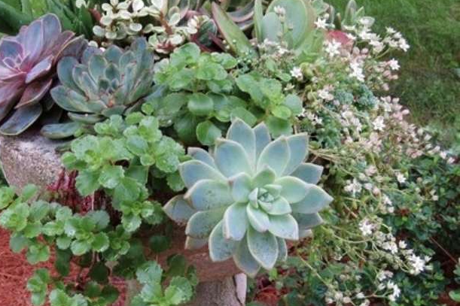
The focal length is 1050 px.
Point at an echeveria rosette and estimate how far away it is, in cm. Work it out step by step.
Position in the image: (248, 196)
Endpoints: (187, 228), (319, 166)
Apparent span = √((319 − 187)² + (228 − 166)²) = 146 px
Physical span ≈ 13.1 cm
Depth = focal length × physical span / apparent span = 1050 × 13.1 / 146 = 94.2 cm
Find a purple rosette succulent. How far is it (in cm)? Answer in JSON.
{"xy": [18, 76], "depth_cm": 109.5}
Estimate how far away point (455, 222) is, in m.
1.521
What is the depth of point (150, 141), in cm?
98.0
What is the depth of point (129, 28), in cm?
115.2
